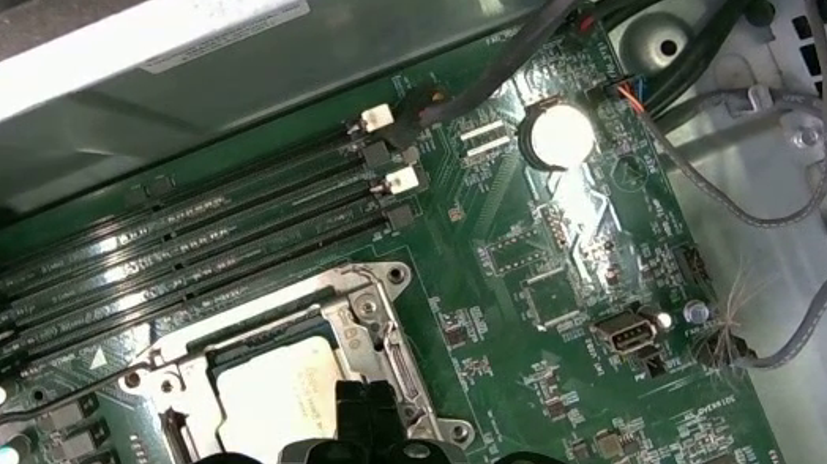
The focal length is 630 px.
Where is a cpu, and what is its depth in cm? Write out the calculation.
Position in the image: (270, 396)
Edges: (218, 435), (338, 379)
Size in pixels = √((338 - 218)² + (435 - 379)²) = 132 px
Real size ≈ 4.3 cm
Distance from the camera = focal length × real size / size in pixels = 630 × 4.3 / 132 = 20.5 cm
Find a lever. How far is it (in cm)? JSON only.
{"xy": [27, 414], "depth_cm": 20.3}
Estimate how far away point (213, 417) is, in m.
0.198
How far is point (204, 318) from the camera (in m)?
0.205
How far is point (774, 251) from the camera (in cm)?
21.9
